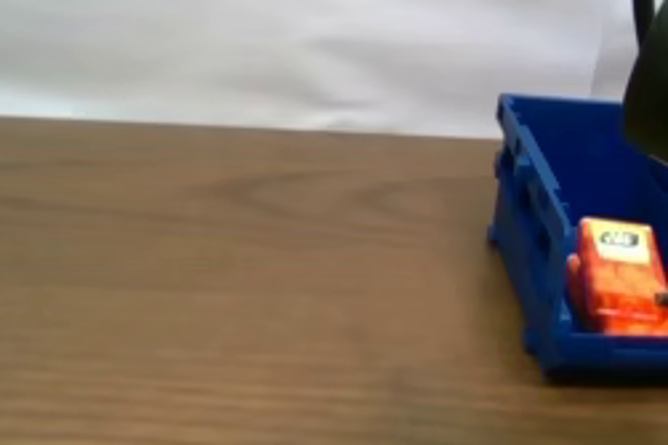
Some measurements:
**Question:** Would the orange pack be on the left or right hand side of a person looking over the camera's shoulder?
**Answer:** Right.

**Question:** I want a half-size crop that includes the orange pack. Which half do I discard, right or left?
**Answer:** Left.

